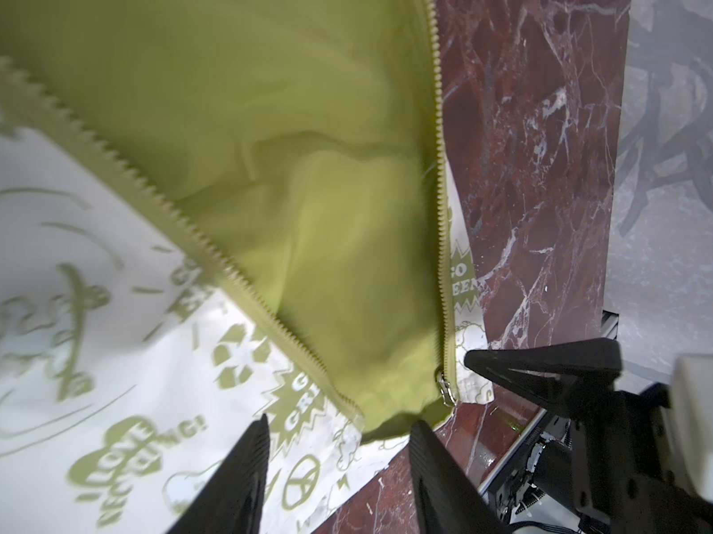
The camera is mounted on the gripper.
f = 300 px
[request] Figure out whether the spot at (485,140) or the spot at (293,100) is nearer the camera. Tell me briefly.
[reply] The nearer one is the spot at (293,100).
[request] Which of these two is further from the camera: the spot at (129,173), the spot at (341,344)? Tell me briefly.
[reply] The spot at (341,344), it's more distant.
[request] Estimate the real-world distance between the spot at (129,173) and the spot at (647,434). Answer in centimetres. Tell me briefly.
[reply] Estimated: 26.0 cm.
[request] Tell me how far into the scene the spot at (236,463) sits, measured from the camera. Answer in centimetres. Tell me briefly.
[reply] The camera is 7.2 cm from the spot at (236,463).
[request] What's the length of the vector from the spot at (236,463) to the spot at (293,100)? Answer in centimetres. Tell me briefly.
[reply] Around 13.7 cm.
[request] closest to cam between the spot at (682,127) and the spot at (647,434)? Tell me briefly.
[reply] The spot at (647,434) sits closer.
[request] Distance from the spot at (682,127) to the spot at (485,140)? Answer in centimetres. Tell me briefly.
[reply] Roughly 39.6 cm in a straight line.
